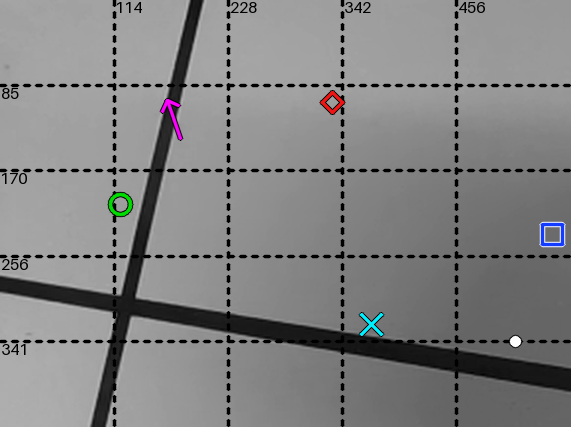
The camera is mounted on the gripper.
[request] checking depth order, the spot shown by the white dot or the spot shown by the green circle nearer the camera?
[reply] The spot shown by the white dot.
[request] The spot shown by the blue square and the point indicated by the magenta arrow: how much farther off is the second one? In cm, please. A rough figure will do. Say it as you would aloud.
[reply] Four centimetres.
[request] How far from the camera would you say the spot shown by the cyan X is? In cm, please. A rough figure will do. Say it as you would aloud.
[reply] Fifteen centimetres.
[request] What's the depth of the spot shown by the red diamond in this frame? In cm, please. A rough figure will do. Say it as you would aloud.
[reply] Seventeen centimetres.
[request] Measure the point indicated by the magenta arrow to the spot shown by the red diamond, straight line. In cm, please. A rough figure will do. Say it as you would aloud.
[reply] Four centimetres.
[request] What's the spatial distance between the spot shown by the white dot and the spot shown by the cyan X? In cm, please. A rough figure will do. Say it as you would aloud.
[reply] Three centimetres.
